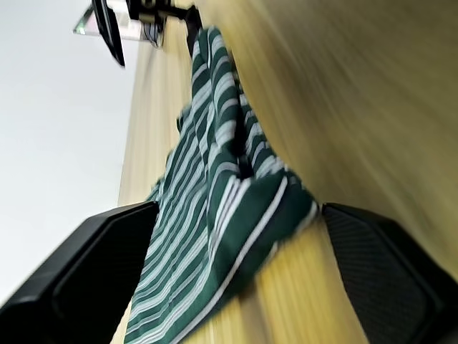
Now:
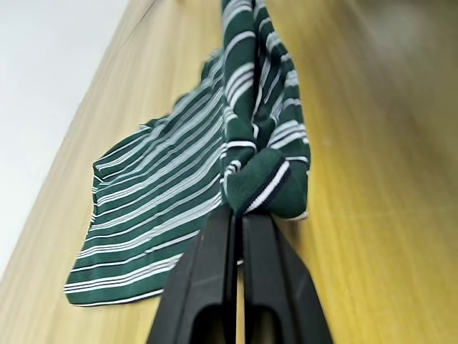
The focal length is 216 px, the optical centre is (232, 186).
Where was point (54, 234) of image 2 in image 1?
hidden
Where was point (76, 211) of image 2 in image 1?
hidden
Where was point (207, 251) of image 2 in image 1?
on the gripper
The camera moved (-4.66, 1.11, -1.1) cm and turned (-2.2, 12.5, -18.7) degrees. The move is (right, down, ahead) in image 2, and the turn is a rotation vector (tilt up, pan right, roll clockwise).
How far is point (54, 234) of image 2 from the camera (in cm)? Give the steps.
In image 1: hidden, so can't triangulate
Depth by eye ≈ 38.9 cm
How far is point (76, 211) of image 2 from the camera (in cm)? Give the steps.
In image 1: hidden, so can't triangulate
Depth by eye ≈ 37.5 cm
